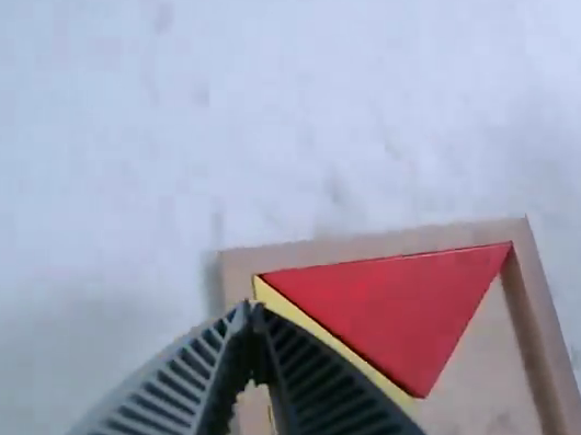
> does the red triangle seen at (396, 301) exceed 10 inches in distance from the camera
Nope.
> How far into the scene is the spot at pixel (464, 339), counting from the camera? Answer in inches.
7
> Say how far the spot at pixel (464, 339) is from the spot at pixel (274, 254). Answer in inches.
3
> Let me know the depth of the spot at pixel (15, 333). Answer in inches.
6
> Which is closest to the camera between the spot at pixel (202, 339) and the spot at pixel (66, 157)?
spot at pixel (202, 339)
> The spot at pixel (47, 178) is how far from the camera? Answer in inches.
6
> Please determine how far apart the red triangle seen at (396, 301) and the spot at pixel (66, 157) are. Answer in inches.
5
